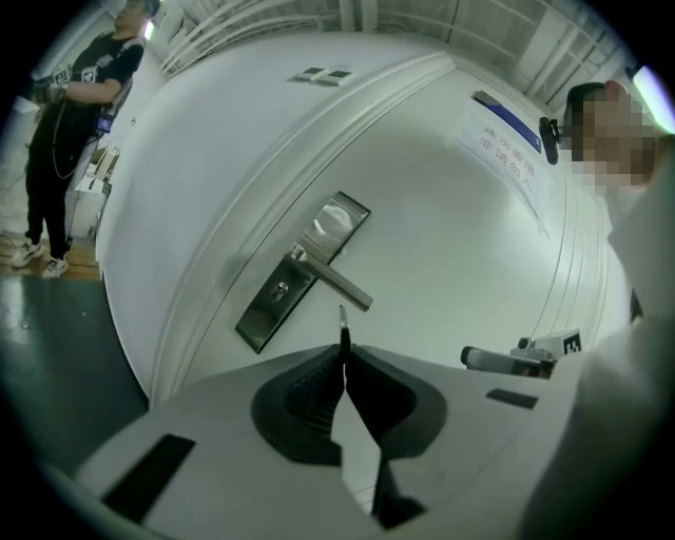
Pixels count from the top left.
Tell me if the spot at pixel <439, 159> is beyond 100 millimetres from the camera. Return a boolean.
true
Guess how far the spot at pixel <420, 195> is from the lens. Tell me briefly.
The depth is 261 millimetres.
How far does the camera sit from the spot at pixel <381, 339>? Tell me briefly.
It's about 247 millimetres away.
From where this photo was taken, how far away is the spot at pixel <404, 297>? Tell me briefly.
I'd say 250 millimetres.
I want to know how far the spot at pixel <381, 339> is from the spot at pixel <218, 244>. Tell me briefly.
Around 355 millimetres, point to point.
